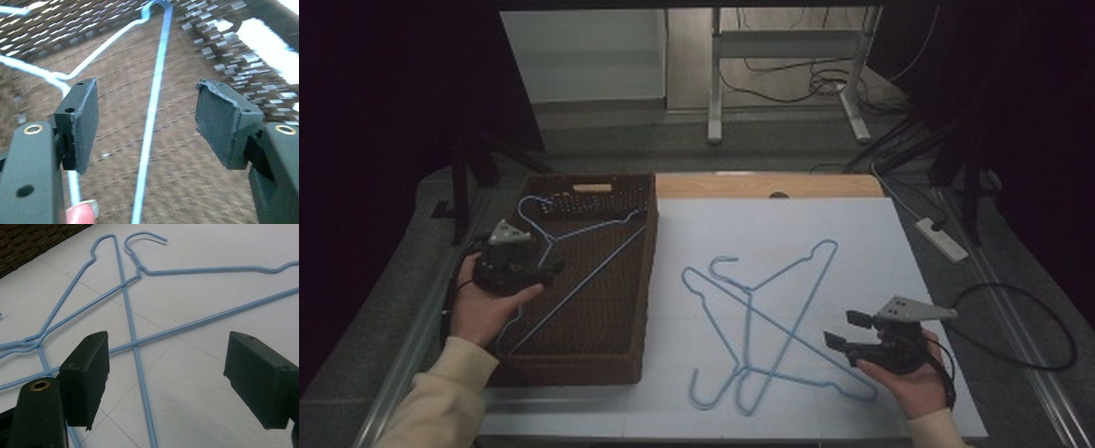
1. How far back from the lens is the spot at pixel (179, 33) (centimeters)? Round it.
Around 30cm.
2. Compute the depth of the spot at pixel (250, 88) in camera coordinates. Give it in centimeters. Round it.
Roughly 23cm from the viewpoint.
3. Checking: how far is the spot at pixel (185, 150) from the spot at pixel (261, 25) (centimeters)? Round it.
About 14cm apart.
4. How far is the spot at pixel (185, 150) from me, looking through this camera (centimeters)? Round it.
The depth is 22cm.
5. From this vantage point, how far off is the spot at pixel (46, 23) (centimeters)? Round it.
It's about 25cm away.
